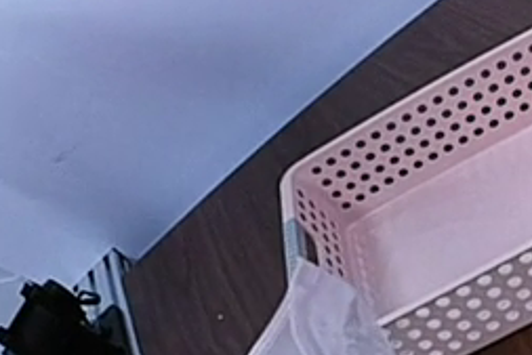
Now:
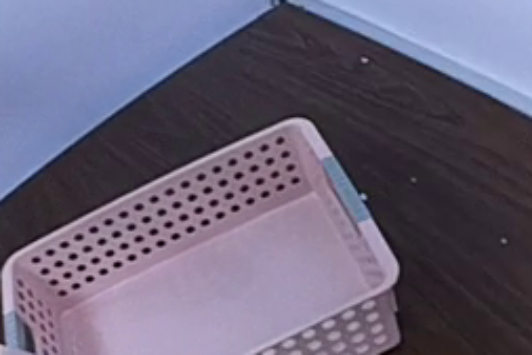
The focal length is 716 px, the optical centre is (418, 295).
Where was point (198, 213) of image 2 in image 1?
[485, 113]
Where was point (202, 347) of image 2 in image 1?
[492, 241]
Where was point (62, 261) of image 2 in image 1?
[343, 170]
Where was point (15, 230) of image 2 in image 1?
[294, 151]
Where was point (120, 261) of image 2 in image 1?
[406, 169]
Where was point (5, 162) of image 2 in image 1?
[279, 96]
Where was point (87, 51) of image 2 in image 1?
out of view
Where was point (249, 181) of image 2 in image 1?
out of view
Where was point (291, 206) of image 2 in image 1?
out of view
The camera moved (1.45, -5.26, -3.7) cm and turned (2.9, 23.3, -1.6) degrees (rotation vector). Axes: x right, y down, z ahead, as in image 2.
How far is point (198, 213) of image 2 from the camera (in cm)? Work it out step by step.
Match in image 1: (485, 113)
Lens distortion: too large to triangulate
Depth ≈ 60.5 cm
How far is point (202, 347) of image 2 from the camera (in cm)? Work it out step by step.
Match in image 1: (492, 241)
Lens distortion: too large to triangulate
Depth ≈ 56.2 cm
